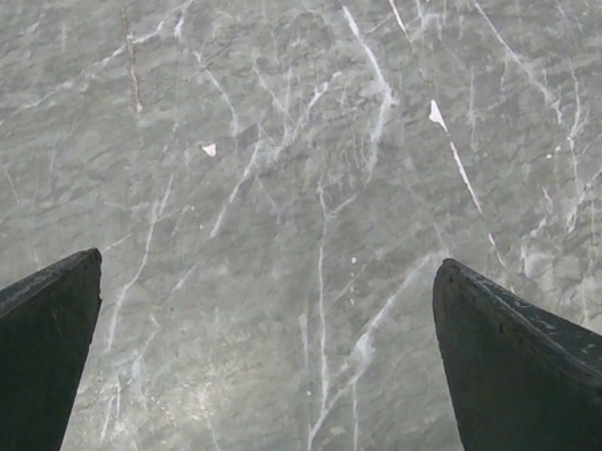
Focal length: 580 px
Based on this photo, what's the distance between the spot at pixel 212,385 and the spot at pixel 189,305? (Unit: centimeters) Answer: The distance is about 5.6 cm.
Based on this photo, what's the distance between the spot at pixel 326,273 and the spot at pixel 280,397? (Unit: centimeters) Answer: The distance is about 8.9 cm.
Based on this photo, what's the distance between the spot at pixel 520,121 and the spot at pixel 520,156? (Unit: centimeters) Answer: The distance is about 3.0 cm.
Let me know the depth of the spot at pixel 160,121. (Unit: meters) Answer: It's 0.441 m away.
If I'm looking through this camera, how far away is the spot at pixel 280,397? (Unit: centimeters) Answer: It's 37.9 cm away.
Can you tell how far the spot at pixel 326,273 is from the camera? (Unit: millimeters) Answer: Close to 407 mm.
